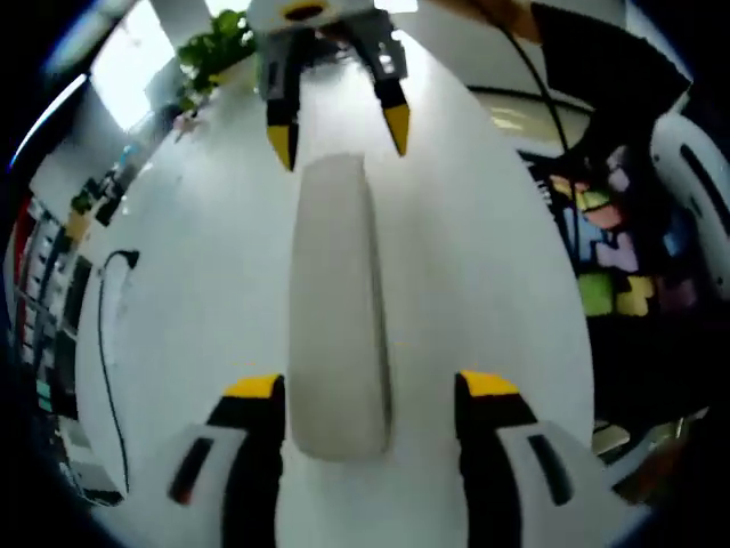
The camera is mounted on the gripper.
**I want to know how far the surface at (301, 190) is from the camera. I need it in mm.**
Roughly 191 mm.

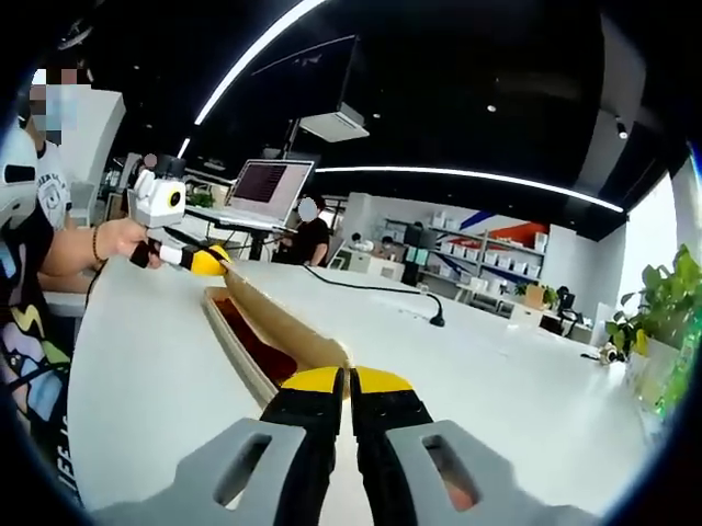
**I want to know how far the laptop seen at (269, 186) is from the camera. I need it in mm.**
Roughly 750 mm.

